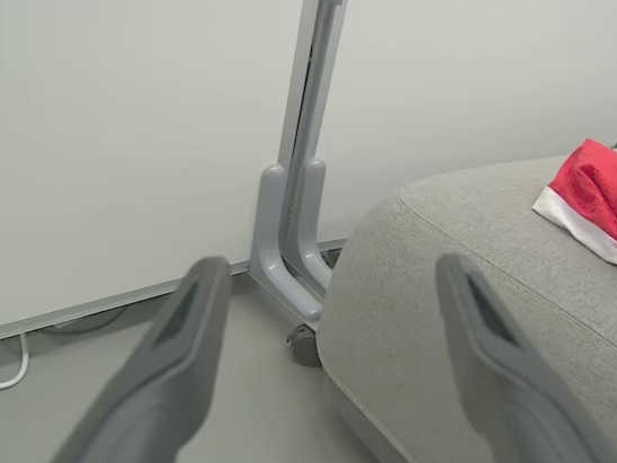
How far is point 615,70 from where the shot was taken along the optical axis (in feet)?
4.05

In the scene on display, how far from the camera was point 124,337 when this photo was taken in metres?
0.79

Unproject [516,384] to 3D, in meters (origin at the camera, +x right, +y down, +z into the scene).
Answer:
(0.027, 0.020, 0.068)

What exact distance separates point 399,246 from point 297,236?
1.255 feet

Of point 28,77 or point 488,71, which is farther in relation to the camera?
point 488,71

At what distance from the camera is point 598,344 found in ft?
1.26

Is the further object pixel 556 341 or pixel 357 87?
pixel 357 87

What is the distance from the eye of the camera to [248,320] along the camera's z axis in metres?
0.87

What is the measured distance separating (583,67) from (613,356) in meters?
0.98

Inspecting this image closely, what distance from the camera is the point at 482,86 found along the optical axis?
3.265 ft

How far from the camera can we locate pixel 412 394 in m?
0.51

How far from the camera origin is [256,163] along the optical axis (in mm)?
784

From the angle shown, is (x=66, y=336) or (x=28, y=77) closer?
(x=28, y=77)

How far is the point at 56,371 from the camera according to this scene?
0.72 metres

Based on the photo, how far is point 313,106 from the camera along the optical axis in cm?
79.8

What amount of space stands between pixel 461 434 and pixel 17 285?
1.697 feet

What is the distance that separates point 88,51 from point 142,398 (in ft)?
1.90

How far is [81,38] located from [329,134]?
0.39m

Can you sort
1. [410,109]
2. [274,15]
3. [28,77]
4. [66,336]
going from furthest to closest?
[410,109] → [66,336] → [274,15] → [28,77]

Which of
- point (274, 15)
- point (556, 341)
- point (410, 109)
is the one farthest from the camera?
point (410, 109)

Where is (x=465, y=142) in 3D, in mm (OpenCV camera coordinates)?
(309, -175, 1057)

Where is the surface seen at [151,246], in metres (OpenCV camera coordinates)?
(-0.206, 0.019, 0.745)

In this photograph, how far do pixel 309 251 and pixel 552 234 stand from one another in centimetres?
49.4
